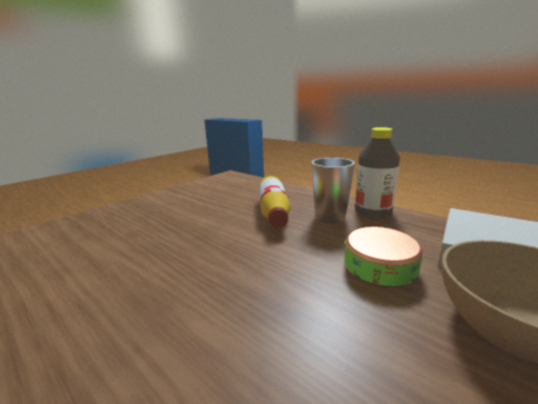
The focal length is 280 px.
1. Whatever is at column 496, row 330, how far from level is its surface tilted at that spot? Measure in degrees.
68 deg
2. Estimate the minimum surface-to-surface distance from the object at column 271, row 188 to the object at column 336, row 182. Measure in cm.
4.1 cm
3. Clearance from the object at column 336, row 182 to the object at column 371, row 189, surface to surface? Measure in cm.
1.9 cm
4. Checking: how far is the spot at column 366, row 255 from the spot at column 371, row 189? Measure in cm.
18.6 cm
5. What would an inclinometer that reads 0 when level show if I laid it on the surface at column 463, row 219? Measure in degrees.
0 deg
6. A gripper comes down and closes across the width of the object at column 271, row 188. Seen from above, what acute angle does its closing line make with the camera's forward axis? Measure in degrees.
86 deg
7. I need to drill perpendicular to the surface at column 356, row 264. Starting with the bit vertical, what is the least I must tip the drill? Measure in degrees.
90 deg
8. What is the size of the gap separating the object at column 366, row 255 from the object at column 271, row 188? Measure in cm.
10.0 cm
